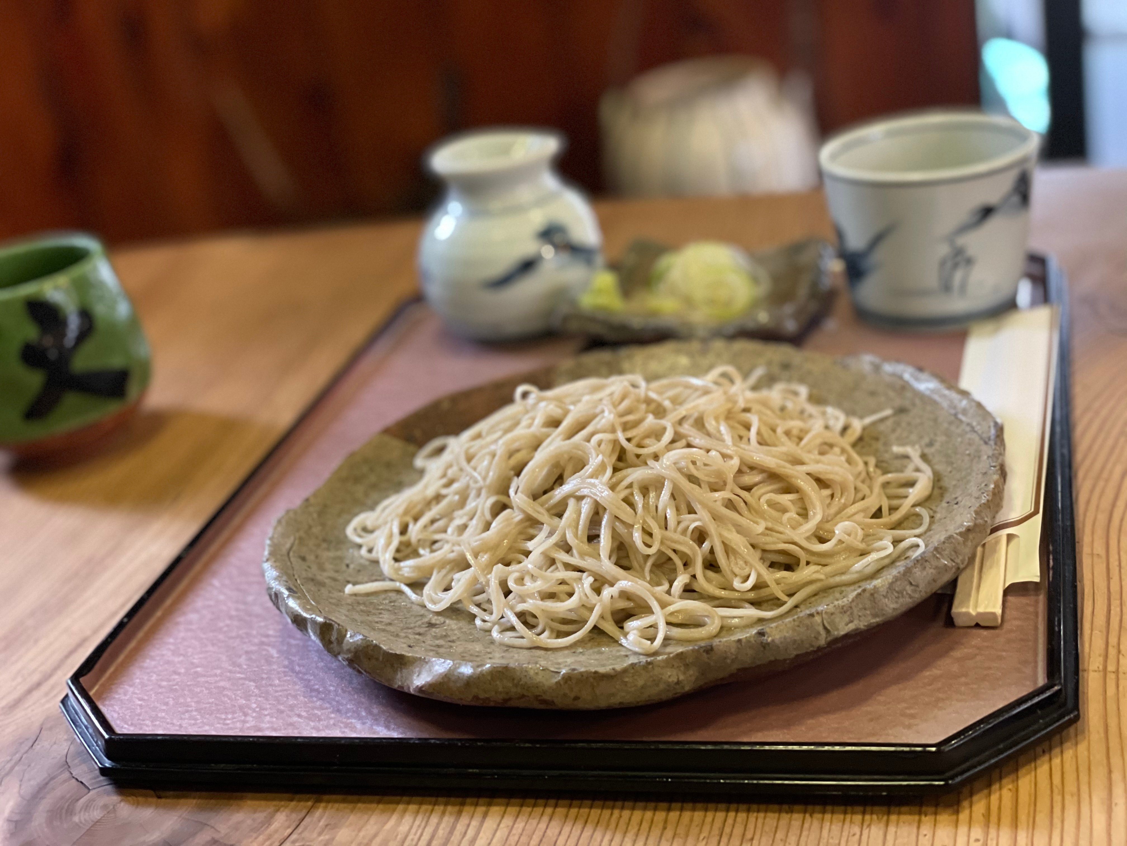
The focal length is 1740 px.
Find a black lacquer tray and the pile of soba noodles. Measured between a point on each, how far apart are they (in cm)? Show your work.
Black lacquer tray: at (456, 746), depth ≈ 46.9 cm
Pile of soba noodles: at (644, 511), depth ≈ 51.5 cm
Difference across the image ≈ 8.1 cm
Depth difference = 51.5 - 46.9 = 4.6 cm
Distance = √(difference across the image² + depth difference²) = √(8.1² + 4.6²) = 9.3 cm
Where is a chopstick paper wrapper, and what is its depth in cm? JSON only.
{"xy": [1026, 432], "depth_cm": 55.4}
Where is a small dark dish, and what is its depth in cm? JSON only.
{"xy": [760, 322], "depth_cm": 67.9}
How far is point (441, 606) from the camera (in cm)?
51.5
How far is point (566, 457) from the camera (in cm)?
53.8
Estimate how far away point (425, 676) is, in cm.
46.9
